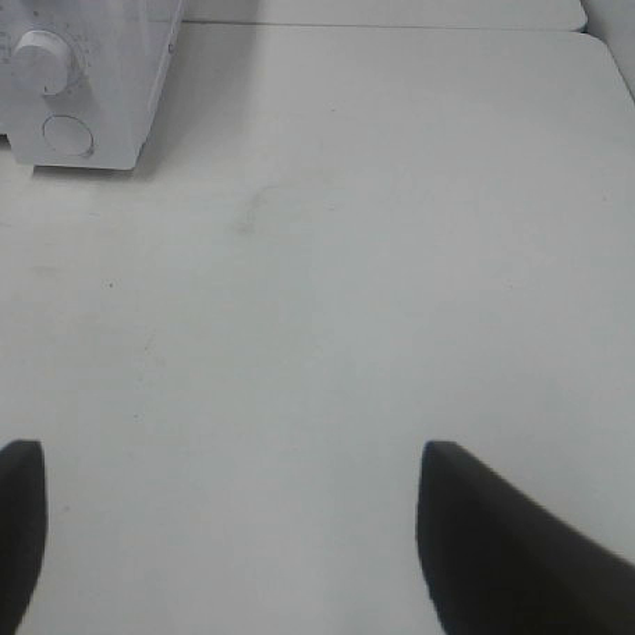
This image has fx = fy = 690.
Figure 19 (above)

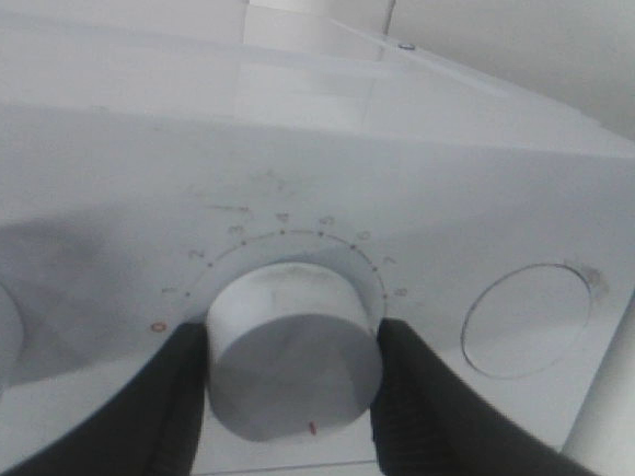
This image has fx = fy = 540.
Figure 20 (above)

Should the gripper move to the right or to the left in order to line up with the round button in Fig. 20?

right

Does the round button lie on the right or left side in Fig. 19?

left

